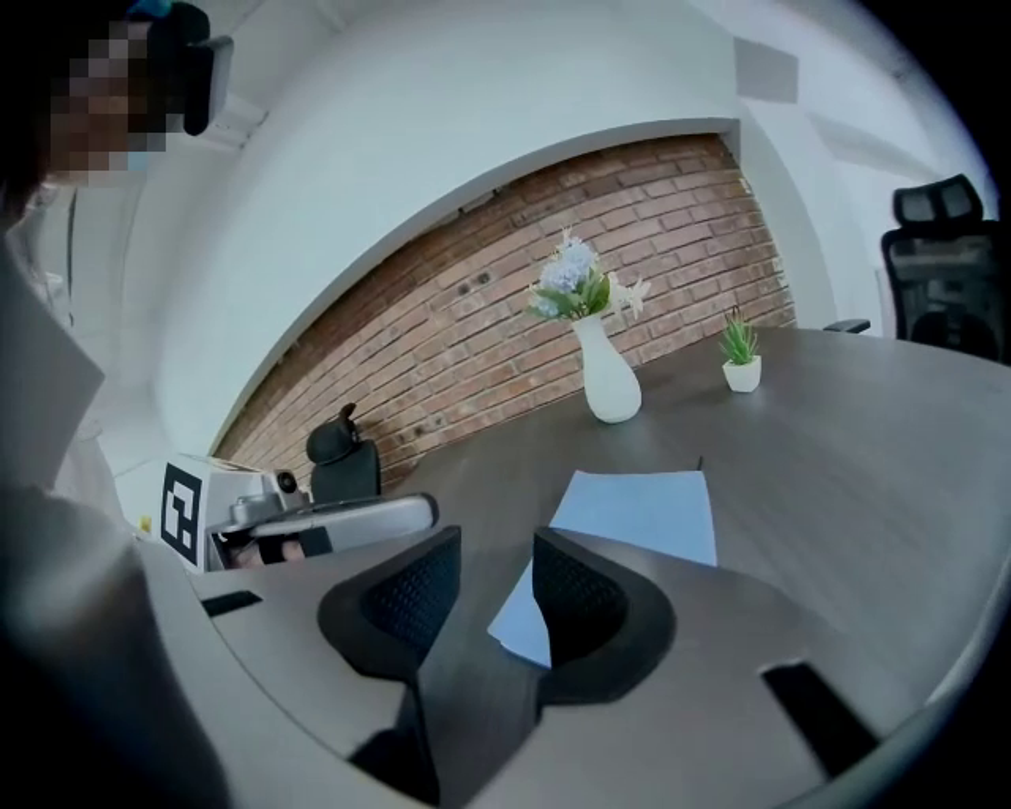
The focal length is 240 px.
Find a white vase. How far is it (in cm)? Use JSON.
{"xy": [612, 389], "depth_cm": 39.8}
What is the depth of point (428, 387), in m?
0.786
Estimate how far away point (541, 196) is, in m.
0.563
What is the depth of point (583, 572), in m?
0.066
